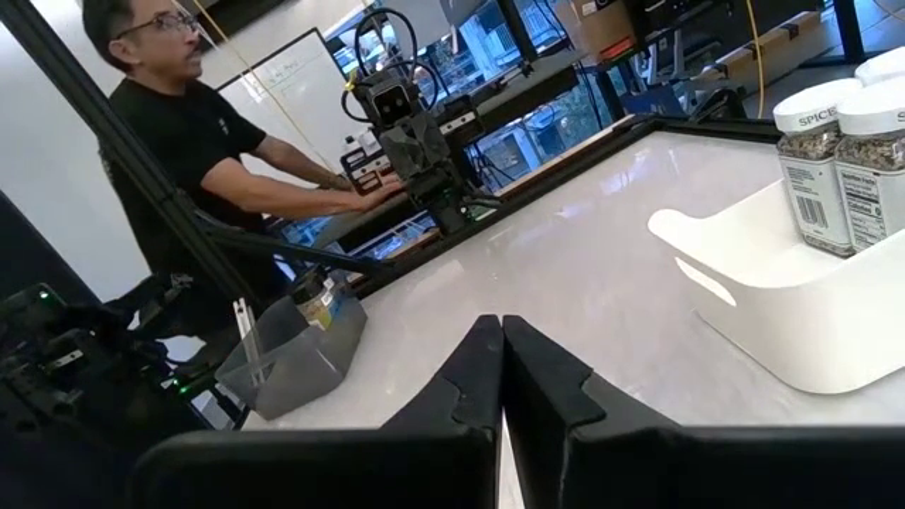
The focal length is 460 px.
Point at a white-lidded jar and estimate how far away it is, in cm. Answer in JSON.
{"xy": [806, 112], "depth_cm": 27.8}
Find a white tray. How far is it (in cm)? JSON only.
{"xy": [802, 304], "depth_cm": 21.4}
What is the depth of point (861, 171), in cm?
25.4
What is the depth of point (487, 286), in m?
0.579
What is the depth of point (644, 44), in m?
2.374
